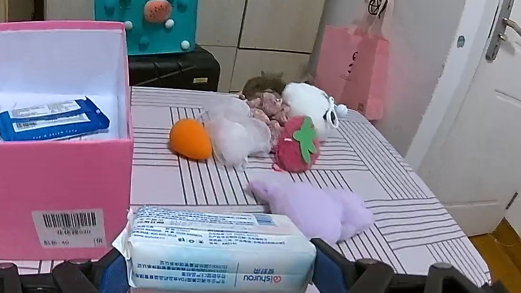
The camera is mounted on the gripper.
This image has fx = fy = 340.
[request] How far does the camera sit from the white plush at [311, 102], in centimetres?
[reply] 43 cm, roughly.
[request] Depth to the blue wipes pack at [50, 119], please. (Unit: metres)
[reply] Close to 0.36 m.
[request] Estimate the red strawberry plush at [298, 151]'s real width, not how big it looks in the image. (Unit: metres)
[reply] 0.05 m or so.
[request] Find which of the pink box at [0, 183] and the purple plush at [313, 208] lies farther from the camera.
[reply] The purple plush, it's more distant.
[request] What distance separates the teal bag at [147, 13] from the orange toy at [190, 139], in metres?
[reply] ~0.65 m
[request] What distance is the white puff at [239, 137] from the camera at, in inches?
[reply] The camera is 14 in from the white puff at [239, 137].
